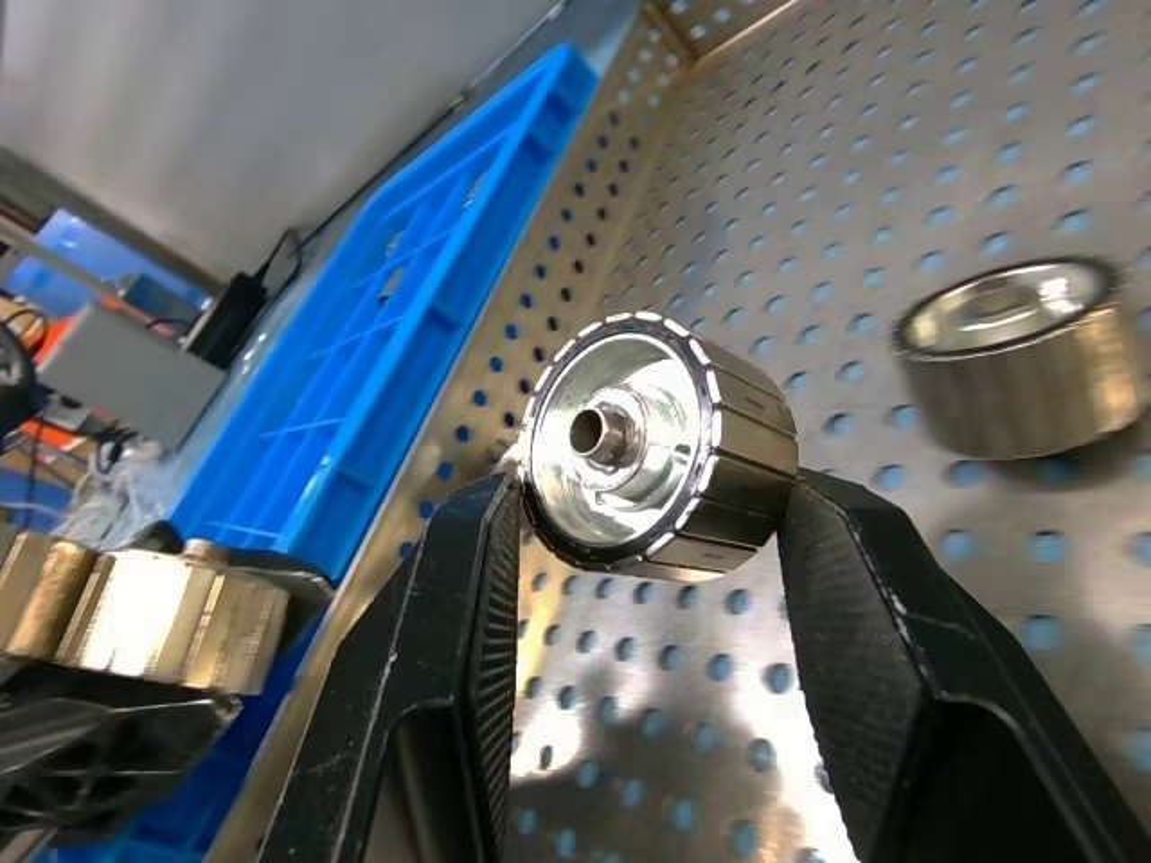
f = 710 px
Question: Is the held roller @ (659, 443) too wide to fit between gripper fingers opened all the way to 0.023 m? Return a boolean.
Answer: True

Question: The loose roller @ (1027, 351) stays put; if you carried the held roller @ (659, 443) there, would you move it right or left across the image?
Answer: right

